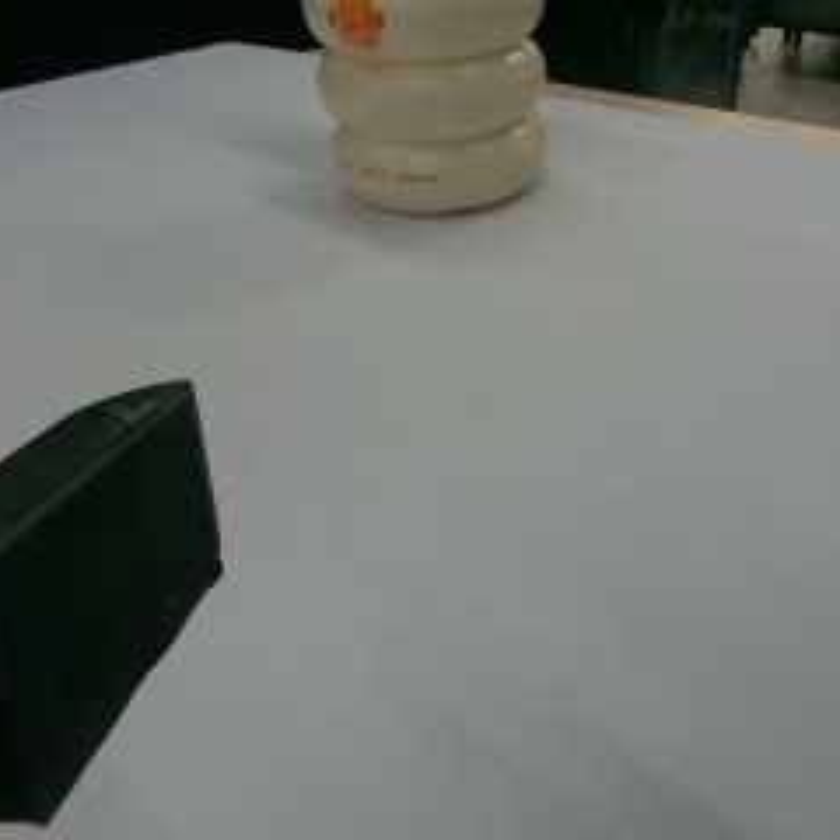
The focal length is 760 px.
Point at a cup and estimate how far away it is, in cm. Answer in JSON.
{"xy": [435, 106], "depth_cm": 31.4}
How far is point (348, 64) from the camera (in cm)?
31.5
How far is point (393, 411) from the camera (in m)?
0.230
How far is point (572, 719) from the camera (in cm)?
14.8
